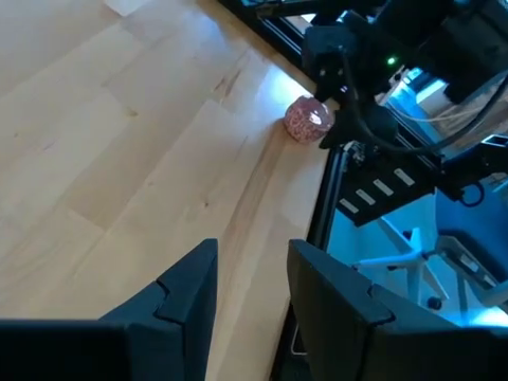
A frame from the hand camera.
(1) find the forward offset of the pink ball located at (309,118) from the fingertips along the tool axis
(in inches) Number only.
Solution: 14.7
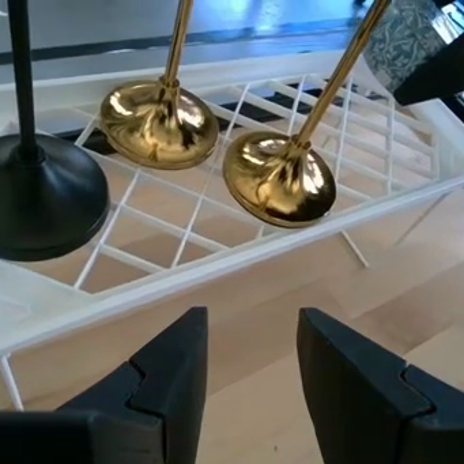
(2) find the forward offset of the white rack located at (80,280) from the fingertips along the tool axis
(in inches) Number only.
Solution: 3.1
